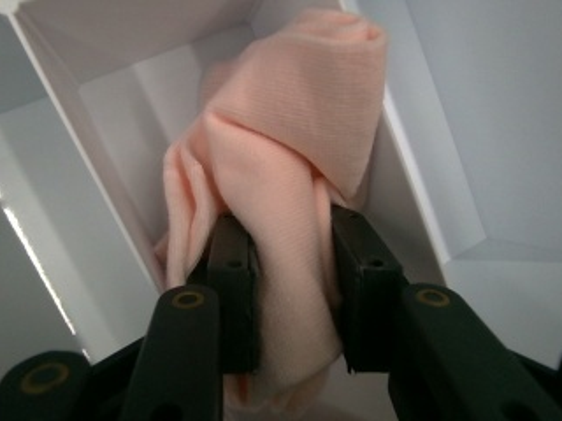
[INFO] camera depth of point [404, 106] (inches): 5.6
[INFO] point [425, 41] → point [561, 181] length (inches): 2.5
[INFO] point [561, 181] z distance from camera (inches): 4.7
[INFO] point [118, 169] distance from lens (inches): 4.4
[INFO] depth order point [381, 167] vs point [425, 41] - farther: point [425, 41]
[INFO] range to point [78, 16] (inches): 2.9
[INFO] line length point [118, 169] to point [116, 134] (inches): 0.4
